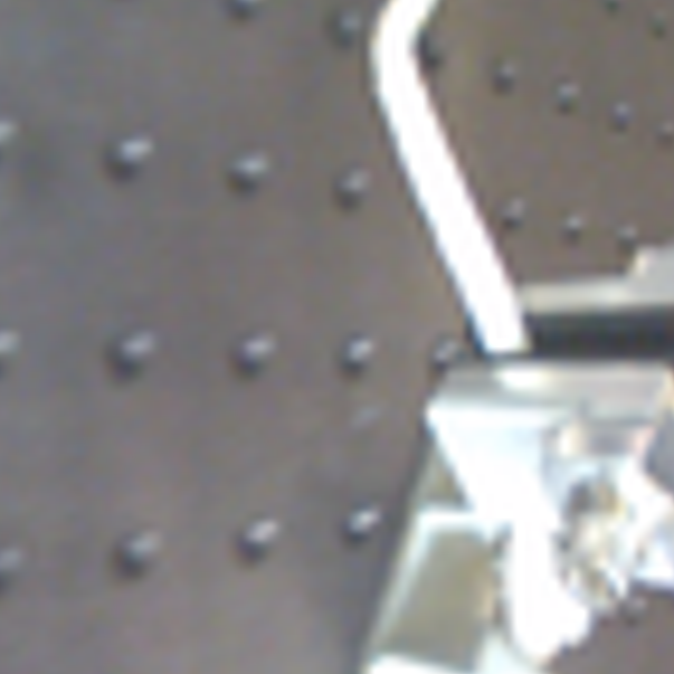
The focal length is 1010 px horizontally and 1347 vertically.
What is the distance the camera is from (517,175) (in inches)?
9.14

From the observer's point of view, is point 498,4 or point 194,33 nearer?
point 194,33

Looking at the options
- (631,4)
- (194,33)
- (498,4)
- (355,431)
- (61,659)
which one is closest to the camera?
(61,659)

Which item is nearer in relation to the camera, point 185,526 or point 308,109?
point 185,526

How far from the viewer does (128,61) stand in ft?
0.545

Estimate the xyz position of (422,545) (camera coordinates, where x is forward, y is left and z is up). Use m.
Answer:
(0.201, -0.017, -0.031)

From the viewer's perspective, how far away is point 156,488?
0.543 feet

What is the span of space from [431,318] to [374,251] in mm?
18

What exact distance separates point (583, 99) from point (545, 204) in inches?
1.13

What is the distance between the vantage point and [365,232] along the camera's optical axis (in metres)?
0.199

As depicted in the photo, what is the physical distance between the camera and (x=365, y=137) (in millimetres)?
201

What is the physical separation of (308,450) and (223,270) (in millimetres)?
31

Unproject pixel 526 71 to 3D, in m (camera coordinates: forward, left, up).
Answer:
(0.237, -0.046, 0.048)

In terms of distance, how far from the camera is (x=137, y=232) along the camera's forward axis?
16.6cm

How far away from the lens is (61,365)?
0.510 ft

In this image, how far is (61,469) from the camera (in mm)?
154

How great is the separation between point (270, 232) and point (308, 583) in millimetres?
49

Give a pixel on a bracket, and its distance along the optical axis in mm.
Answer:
[450, 669], 178 mm

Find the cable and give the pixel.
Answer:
(412,80)
